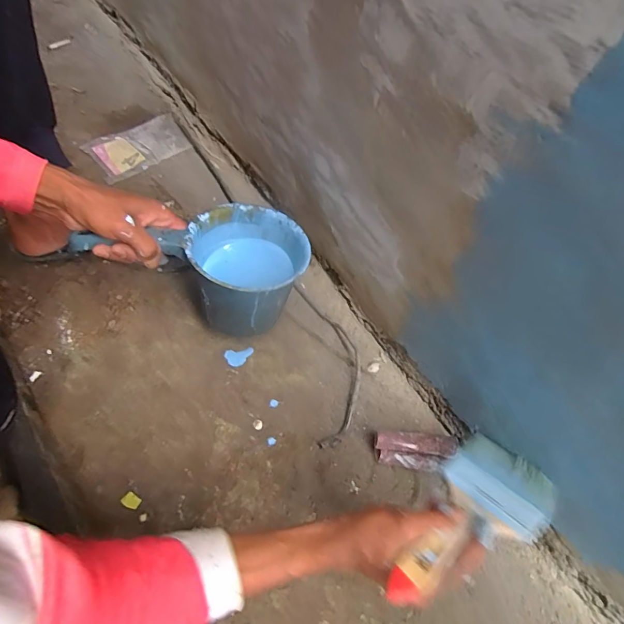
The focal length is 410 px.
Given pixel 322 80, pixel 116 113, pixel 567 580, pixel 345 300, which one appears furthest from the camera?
pixel 116 113

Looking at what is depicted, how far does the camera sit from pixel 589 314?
282 mm

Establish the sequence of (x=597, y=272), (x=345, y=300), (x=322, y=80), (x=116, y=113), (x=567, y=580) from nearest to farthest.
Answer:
(x=597, y=272) < (x=322, y=80) < (x=567, y=580) < (x=345, y=300) < (x=116, y=113)

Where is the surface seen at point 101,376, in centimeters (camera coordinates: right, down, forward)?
(-27.4, 8.4, 53.2)

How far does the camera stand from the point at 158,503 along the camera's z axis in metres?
0.47

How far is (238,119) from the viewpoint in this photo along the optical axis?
62.3 centimetres

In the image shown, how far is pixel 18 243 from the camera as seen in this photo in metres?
0.56

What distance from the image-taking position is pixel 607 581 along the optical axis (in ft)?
1.34

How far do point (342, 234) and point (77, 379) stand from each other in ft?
1.28

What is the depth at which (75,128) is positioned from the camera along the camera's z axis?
74.5cm

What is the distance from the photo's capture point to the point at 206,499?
47.9 centimetres

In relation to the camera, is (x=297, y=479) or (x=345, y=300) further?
(x=345, y=300)

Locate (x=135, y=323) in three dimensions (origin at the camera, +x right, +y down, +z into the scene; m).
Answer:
(-0.247, 0.016, 0.572)

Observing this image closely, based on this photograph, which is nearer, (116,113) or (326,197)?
(326,197)

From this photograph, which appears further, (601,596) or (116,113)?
(116,113)

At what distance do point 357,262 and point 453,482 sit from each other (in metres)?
0.28

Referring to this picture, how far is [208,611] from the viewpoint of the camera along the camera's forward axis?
0.34 meters

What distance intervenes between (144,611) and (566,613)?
44.1 centimetres

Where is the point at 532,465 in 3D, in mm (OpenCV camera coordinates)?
(228, 159, 423)

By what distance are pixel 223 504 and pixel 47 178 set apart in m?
0.40

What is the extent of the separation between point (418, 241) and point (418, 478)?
29.8cm

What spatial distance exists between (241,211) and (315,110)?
0.490 feet

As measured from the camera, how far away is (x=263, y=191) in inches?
26.71
